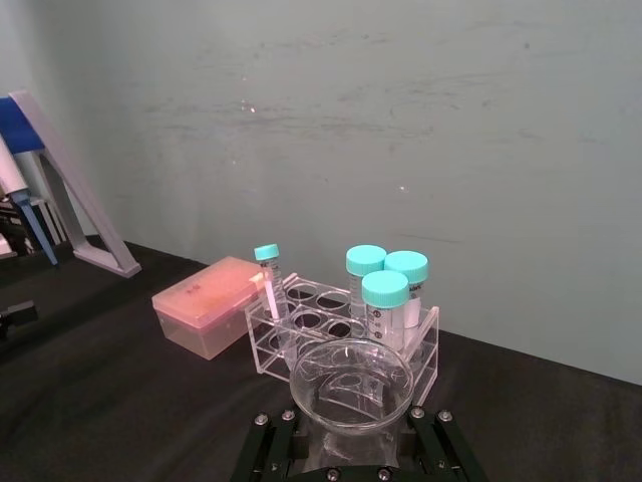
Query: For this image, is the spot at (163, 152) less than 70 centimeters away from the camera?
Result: No
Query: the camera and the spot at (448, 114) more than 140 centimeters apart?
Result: No
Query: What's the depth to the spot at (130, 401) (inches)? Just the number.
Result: 14.5
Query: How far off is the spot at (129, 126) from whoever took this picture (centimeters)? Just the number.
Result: 104.9
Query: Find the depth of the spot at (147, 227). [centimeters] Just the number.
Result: 121.4
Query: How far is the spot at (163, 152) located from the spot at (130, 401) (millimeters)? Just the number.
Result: 785
